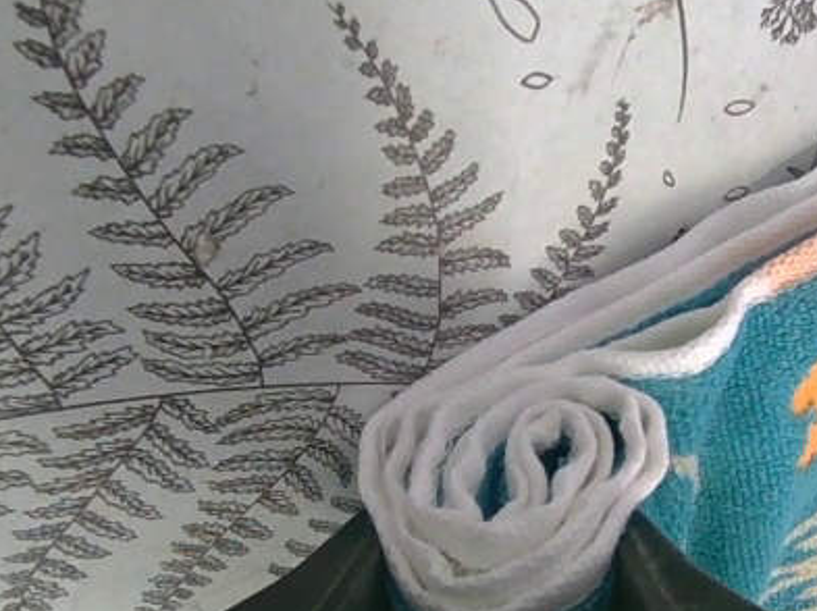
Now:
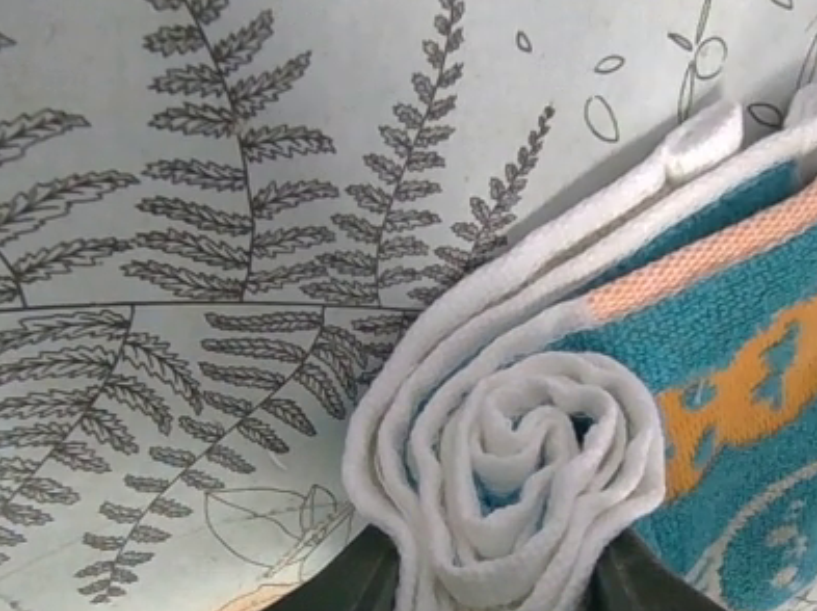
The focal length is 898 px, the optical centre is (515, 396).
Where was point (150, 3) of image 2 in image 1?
[392, 160]
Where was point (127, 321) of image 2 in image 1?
[333, 397]
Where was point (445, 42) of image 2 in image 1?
[607, 181]
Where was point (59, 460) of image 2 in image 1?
[263, 505]
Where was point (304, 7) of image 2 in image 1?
[503, 159]
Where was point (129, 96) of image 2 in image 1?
[365, 228]
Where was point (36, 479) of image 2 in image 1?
[244, 519]
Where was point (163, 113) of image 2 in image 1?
[387, 240]
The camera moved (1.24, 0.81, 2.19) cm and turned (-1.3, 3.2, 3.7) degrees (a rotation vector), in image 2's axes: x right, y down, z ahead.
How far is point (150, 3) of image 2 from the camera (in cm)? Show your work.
Match in image 1: (392, 160)
Lens distortion: small
Without the rotation = (392, 160) rotated by (1.3, -3.2, -3.7) degrees = (324, 146)
Parallax in x = 324 - 150 = 174 px
Pixels from centre = 324 - 515 = -191 px
Depth = (focal length × move right - pixels from centre × move ahead) / parallax = (898 × 1.24 - (-191) × 2.19) / 174 = (1113.52 - (-418.29)) / 174 = 1531.81 / 174 = 8.8 cm
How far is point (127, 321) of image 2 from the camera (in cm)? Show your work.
Match in image 1: (333, 397)
Lens distortion: small
Without the rotation = (333, 397) rotated by (1.3, -3.2, -3.7) degrees = (280, 390)
Parallax in x = 280 - 127 = 153 px
Pixels from centre = 280 - 515 = -235 px
Depth = (focal length × move right - pixels from centre × move ahead) / parallax = (898 × 1.24 - (-235) × 2.19) / 153 = (1113.52 - (-514.65)) / 153 = 1628.17 / 153 = 10.6 cm
